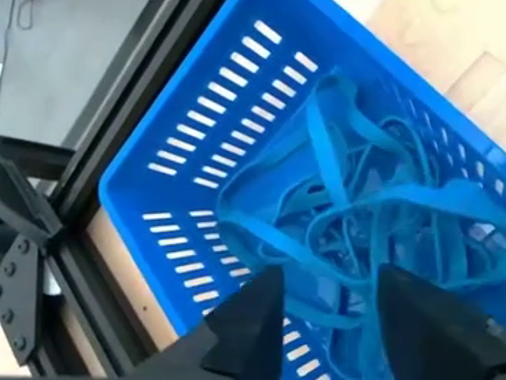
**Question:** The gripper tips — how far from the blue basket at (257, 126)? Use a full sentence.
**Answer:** The gap from the gripper tips to the blue basket at (257, 126) is around 10.7 centimeters.

